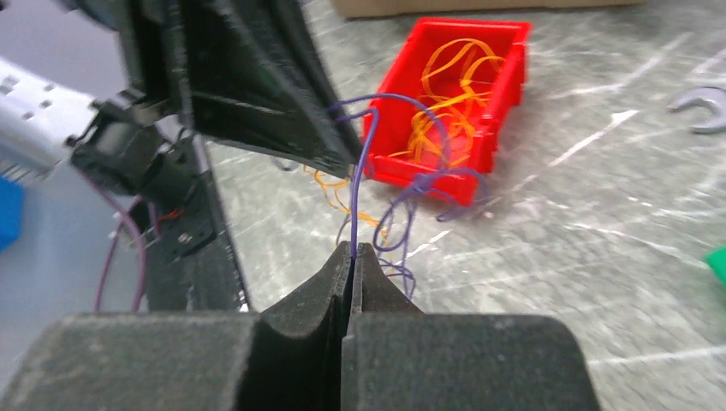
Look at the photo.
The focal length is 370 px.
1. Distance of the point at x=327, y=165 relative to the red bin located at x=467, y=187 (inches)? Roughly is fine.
roughly 7 inches
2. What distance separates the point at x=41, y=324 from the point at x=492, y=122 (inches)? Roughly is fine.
roughly 24 inches
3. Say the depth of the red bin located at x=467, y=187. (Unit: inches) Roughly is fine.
roughly 13 inches
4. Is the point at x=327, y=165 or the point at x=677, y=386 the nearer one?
the point at x=327, y=165
